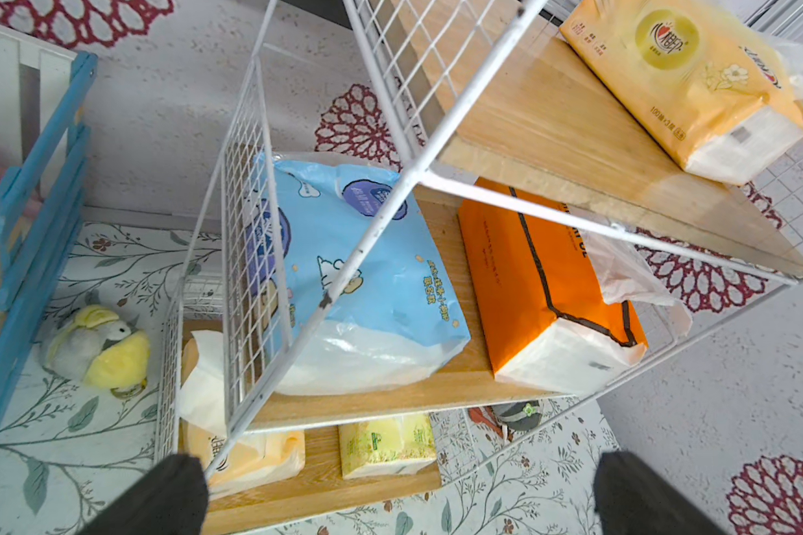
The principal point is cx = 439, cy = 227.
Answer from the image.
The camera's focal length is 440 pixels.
Q1. Describe the cream-yellow pack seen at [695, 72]'s position with the gripper's fingertips as the reference point: three values x, y, z in m, camera axes x right, y up, z backward.
A1. (0.147, 0.127, -0.130)

Q2. Find the plush doll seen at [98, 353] in the camera frame (x right, y up, z backward) and report its coordinates in m.
A2. (-0.262, -0.097, -0.366)

